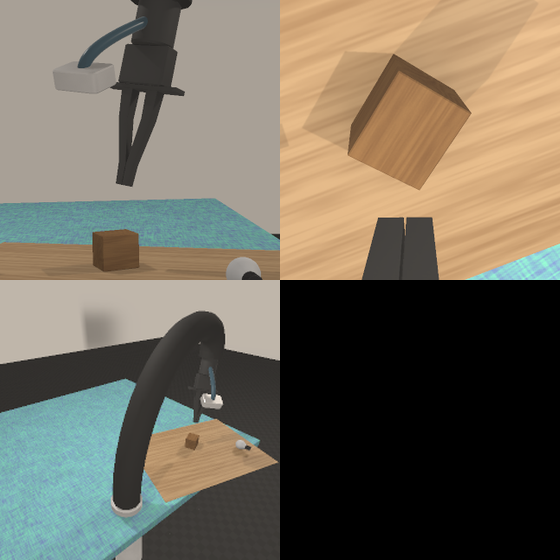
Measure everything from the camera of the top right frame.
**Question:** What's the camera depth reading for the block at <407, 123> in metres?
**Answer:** ~0.183 meters

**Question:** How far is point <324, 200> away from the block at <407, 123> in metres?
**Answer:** ~0.088 meters

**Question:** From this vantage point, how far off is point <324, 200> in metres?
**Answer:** ~0.241 meters

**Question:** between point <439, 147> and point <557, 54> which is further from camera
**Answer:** point <557, 54>

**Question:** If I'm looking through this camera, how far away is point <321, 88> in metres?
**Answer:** ~0.215 meters

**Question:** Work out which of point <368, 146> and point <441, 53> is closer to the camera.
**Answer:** point <368, 146>

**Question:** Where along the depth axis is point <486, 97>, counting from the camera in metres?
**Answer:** ~0.228 meters

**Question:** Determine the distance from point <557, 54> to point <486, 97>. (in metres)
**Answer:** ~0.047 meters

